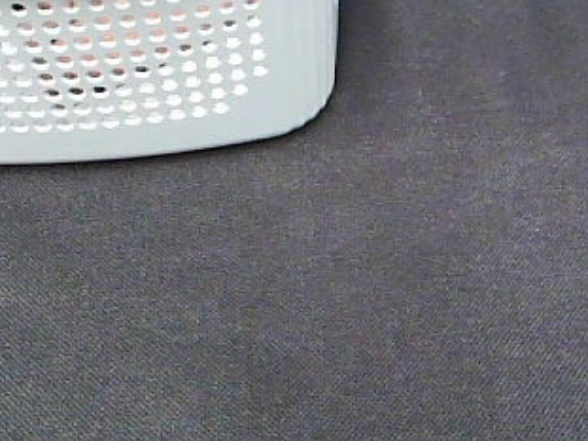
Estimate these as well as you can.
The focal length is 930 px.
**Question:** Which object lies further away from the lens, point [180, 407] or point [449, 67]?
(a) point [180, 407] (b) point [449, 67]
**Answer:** (b) point [449, 67]

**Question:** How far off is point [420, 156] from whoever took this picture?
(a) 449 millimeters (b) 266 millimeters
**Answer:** (a) 449 millimeters

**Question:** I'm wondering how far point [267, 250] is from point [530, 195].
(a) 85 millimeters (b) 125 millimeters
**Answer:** (b) 125 millimeters

